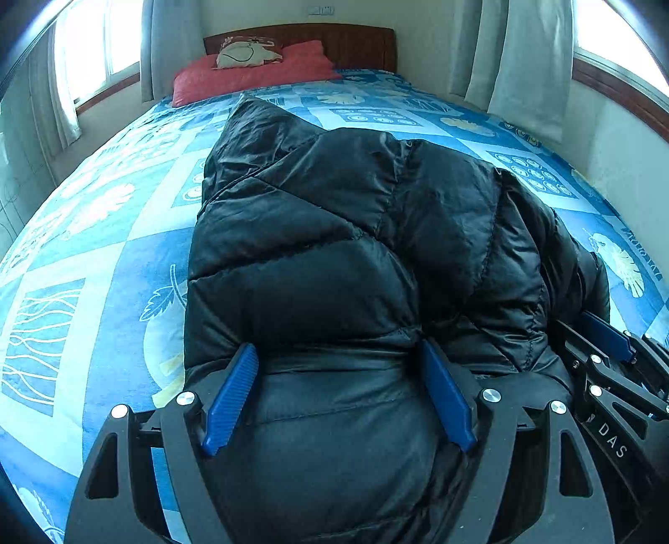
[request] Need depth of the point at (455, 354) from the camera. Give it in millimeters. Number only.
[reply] 111
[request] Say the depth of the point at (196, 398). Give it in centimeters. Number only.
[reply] 6.6
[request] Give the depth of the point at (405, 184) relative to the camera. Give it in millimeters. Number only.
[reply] 112
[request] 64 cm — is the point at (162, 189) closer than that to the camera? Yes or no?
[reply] Yes
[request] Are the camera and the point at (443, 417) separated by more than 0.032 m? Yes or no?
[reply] Yes
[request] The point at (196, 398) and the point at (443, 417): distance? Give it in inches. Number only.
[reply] 3.3
